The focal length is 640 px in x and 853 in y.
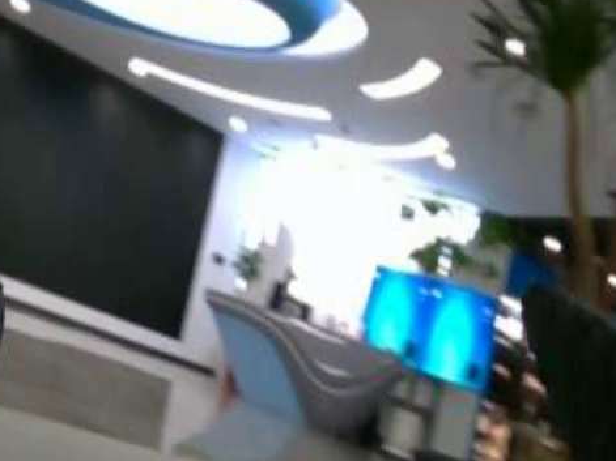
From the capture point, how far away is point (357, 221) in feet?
21.672

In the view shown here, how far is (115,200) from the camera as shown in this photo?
19.287ft

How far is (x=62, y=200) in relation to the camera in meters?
5.639

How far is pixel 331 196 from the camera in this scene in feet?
21.712

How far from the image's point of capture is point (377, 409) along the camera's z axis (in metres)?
6.541

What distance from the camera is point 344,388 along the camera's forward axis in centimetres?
672.1

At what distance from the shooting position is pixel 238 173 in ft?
21.725
